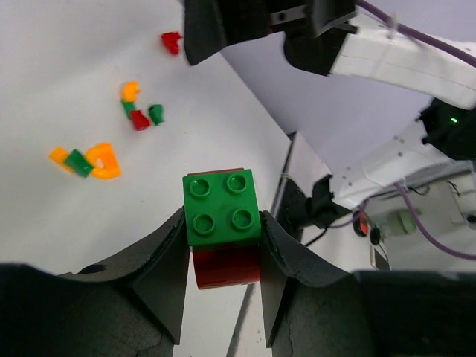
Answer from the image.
Operator: Cutting a strip off one side of this photo to lose the green brick near (222,213) but keep the small square red plastic brick near (141,123), which side should I cut, right or left?
A. left
B. right
Robot: B
Operator: If rows were numbered upward starting from the bottom edge, which of the small square red plastic brick near (141,123) or the green brick near (222,213) would be in a higher-numbered row?
A. the small square red plastic brick
B. the green brick
Robot: A
Operator: With the photo rotated by one half turn, is the small square red plastic brick near (141,123) to the right or left of the green brick near (222,213)?
A. left
B. right
Robot: B
Operator: If you convert top-origin pixel y to y-up coordinates using y' = height - y, which has the smaller y', the small square red plastic brick near (141,123) or the green brick near (222,213)?
A. the green brick
B. the small square red plastic brick
Robot: A
